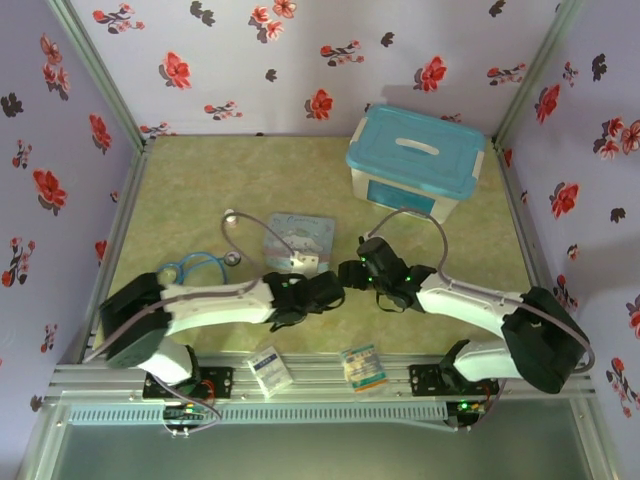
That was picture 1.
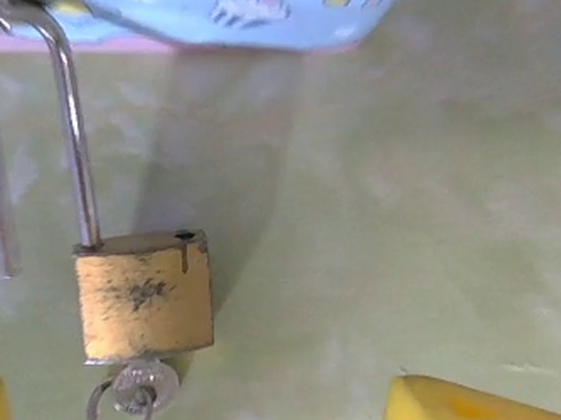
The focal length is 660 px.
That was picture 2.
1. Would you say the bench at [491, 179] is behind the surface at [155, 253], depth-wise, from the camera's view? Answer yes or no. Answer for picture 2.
Yes.
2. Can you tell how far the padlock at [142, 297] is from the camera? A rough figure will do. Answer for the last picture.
6 in.
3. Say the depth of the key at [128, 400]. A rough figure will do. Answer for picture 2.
6 in.
